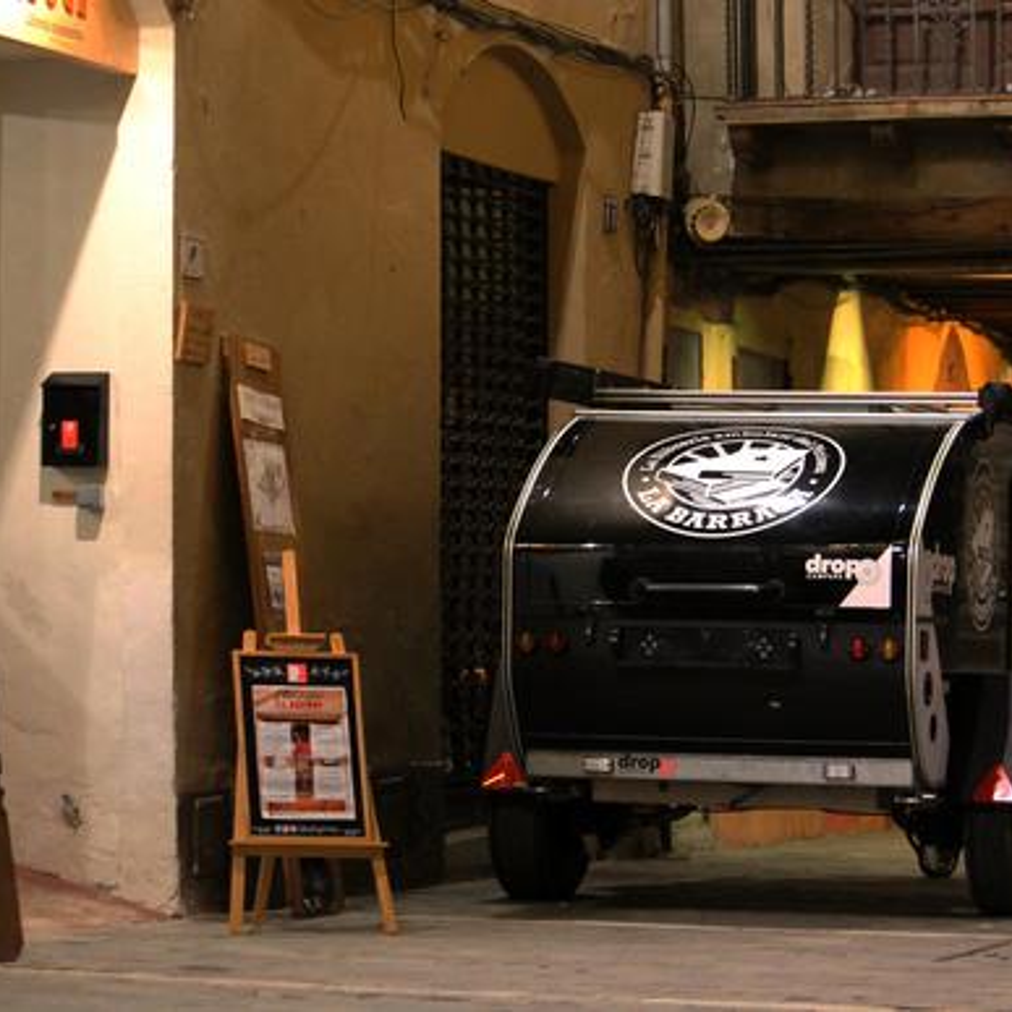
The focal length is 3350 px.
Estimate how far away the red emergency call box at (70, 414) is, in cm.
1335.2
